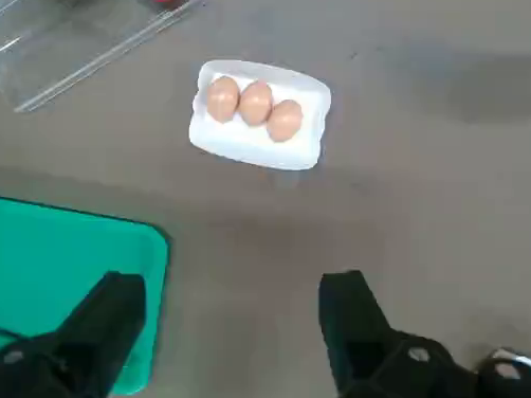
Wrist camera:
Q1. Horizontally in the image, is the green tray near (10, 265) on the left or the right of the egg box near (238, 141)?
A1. Left.

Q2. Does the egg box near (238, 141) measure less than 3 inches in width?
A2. No.

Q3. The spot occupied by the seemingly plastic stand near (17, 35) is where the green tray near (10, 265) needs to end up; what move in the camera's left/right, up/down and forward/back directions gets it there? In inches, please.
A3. Right: 1.7 inches, up: 12.5 inches and back: 2.1 inches.

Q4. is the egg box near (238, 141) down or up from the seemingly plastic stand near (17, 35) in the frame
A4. Down.

